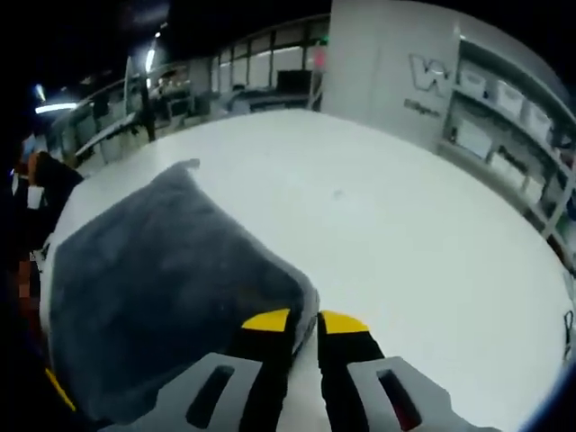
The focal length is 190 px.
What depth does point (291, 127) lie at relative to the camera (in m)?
0.57

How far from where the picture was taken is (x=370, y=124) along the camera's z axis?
84.74 inches

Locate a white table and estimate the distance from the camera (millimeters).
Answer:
(424, 243), 209 millimeters

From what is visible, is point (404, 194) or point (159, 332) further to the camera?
point (404, 194)

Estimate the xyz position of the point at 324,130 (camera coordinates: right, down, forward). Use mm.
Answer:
(80, -308, 570)

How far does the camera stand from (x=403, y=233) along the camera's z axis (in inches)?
8.67

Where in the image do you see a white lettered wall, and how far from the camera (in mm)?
[396,73], 1525 mm

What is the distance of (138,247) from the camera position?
0.550 feet

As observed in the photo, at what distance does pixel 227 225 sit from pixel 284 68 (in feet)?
14.27

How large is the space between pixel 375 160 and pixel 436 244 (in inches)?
10.17

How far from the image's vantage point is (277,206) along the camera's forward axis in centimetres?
24.4

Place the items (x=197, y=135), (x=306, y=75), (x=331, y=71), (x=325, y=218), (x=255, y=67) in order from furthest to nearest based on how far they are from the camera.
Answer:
(x=255, y=67), (x=306, y=75), (x=331, y=71), (x=197, y=135), (x=325, y=218)

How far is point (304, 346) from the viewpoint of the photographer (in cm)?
11.9

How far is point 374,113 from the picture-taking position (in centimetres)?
202.9

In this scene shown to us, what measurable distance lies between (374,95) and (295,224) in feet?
8.24

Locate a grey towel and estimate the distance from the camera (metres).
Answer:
(163, 298), 0.130 metres

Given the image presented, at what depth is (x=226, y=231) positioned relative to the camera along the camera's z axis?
19.7 cm

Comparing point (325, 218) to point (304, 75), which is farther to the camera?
point (304, 75)

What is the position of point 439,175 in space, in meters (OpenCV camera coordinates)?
(0.372, -0.128, 0.398)

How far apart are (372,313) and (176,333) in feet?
0.54
